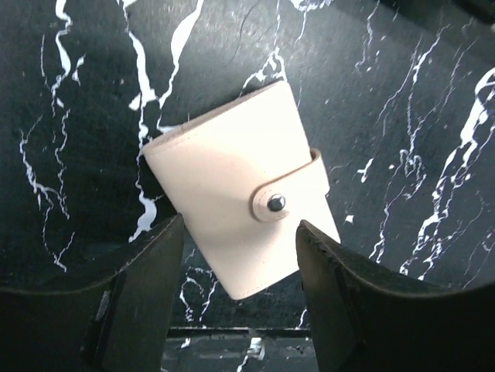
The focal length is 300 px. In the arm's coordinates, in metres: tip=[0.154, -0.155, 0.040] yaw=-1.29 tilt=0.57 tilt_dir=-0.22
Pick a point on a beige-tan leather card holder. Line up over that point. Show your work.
Beige-tan leather card holder: pixel (243, 176)
Spot straight below the gripper: (235, 221)
Error right in the image ≈ 0.004 m
Error up in the image ≈ 0.024 m
Image right, in the arm's axes = (cos(yaw), sin(yaw)) = (cos(-1.29), sin(-1.29)) = (0.277, -0.961)
Image up, in the arm's axes = (-sin(yaw), cos(yaw)) = (0.961, 0.277)
Move = error right × image right + error up × image up = 0.004 × (0.277, -0.961) + 0.024 × (0.961, 0.277) = (0.024, 0.003) m
Goal = tip + move = (0.154, -0.155) + (0.024, 0.003) = (0.178, -0.152) m
Length of the move = √(0.024² + 0.003²) = 0.024 m
Lined up to begin with (within 0.02 m)? 0.024 ≥ 0.02, so no
